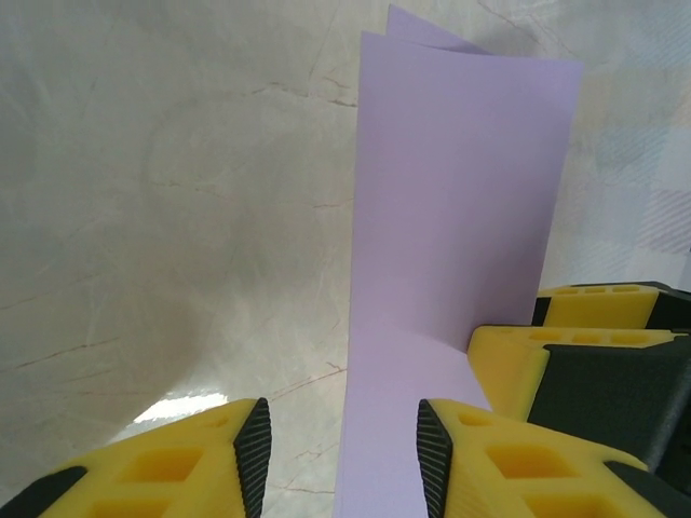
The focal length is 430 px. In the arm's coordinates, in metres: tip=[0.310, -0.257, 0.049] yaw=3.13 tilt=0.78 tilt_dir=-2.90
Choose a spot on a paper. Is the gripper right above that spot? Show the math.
Paper: at (464, 132)
Where the gripper would land: (262, 368)
Offset right in the image ≈ 0.085 m
Offset up in the image ≈ 0.062 m
Image right, in the arm's axes = (cos(yaw), sin(yaw)) = (cos(3.13), sin(3.13)) = (-1.000, 0.012)
Image up, in the arm's axes = (-sin(yaw), cos(yaw)) = (-0.012, -1.000)
Move = offset right × image right + offset up × image up = 0.085 × (-1.000, 0.012) + 0.062 × (-0.012, -1.000) = (-0.086, -0.061) m
New position = tip + move = (0.310, -0.257) + (-0.086, -0.061) = (0.224, -0.318) m
Distance to move = √((-0.086)² + (-0.061)²) = 0.105 m
Lined up (within 0.02 m)? 0.105 ≥ 0.02, so no
